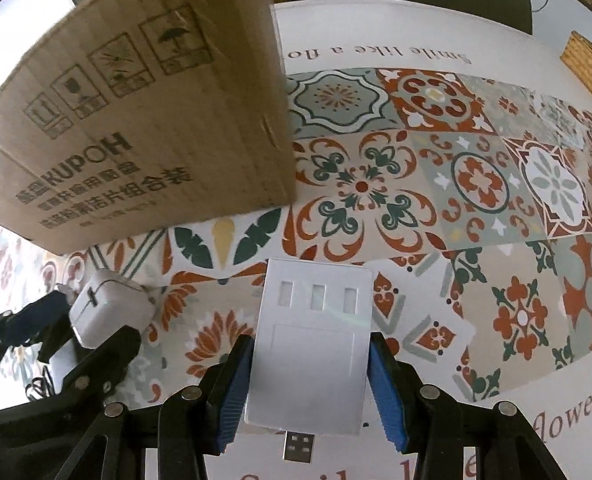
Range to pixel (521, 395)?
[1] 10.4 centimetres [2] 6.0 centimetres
[1]

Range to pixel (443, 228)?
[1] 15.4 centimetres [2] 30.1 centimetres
[1]

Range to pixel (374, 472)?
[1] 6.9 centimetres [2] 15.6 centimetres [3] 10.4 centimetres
[3]

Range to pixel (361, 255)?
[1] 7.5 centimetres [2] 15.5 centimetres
[2]

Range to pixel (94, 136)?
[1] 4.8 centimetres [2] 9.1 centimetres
[2]

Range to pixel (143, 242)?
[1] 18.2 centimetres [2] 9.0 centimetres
[1]

